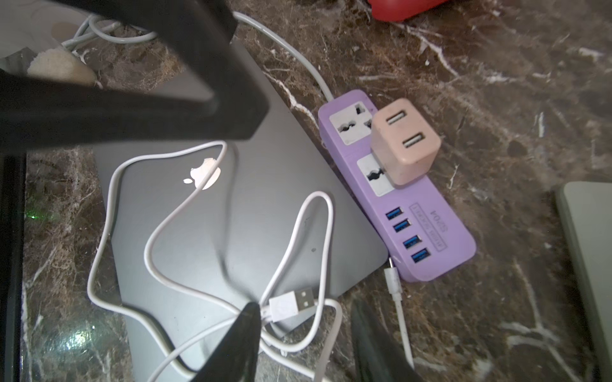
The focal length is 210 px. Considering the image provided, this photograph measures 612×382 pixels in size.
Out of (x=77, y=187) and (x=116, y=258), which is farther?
(x=77, y=187)

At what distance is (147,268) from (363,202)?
189 millimetres

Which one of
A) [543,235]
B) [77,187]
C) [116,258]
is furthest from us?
[77,187]

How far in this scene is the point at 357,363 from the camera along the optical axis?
8.4 centimetres

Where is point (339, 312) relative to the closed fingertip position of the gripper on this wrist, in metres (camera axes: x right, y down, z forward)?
(0.025, 0.032, 0.060)

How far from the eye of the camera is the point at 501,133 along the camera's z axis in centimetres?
20.0

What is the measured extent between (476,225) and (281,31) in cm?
31.0

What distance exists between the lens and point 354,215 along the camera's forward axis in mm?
180

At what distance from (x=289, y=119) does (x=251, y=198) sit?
0.284 feet

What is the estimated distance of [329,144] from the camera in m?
0.20

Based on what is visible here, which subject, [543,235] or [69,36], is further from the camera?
[69,36]

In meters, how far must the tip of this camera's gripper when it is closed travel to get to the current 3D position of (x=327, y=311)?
0.09

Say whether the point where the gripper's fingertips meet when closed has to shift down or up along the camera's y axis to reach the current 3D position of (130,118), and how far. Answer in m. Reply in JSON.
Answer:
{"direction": "up", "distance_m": 0.066}

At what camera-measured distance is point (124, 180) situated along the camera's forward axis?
22.8cm

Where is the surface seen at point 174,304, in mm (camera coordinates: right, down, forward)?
(-108, 89, 176)

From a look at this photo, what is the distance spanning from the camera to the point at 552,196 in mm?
175

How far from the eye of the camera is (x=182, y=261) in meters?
0.19

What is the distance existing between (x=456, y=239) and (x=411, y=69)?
0.18 meters

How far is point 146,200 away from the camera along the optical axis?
0.21 meters

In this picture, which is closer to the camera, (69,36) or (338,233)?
(338,233)

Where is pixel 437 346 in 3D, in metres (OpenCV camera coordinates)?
(0.095, 0.105, 0.153)

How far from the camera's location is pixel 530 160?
188 millimetres

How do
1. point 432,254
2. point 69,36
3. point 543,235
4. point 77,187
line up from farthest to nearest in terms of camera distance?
point 69,36 → point 77,187 → point 543,235 → point 432,254

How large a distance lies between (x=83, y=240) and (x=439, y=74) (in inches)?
16.31

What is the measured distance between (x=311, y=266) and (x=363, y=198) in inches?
2.58

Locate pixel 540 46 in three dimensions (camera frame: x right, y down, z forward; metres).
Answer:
(0.250, -0.141, 0.226)

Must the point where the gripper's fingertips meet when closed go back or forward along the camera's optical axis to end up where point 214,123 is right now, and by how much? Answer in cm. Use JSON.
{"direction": "back", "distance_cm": 3.4}
